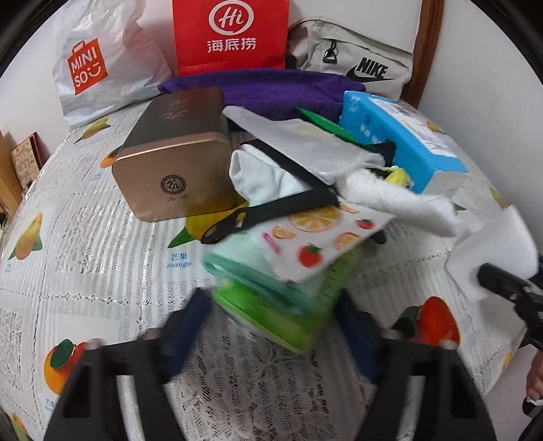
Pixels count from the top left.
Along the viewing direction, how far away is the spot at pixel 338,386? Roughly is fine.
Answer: 0.09 meters
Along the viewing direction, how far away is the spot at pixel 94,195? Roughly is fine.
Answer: 0.16 meters
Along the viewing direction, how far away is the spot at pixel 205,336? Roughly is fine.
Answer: 0.10 meters
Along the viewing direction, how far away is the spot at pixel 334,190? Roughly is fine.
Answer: 0.12 meters
